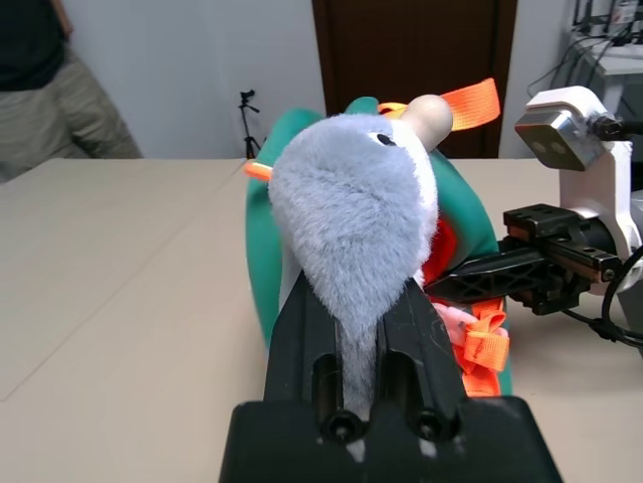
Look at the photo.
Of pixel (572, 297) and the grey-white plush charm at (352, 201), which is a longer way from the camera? Pixel (572, 297) is the more distant one.
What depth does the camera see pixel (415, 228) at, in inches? It's 4.0 inches away.
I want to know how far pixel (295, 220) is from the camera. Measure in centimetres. 10.5 centimetres from the camera.
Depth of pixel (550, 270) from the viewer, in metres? Around 0.253 metres.
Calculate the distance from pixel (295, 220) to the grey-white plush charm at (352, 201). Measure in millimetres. They're about 16 millimetres apart.
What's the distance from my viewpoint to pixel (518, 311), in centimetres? The depth is 44.7 centimetres.
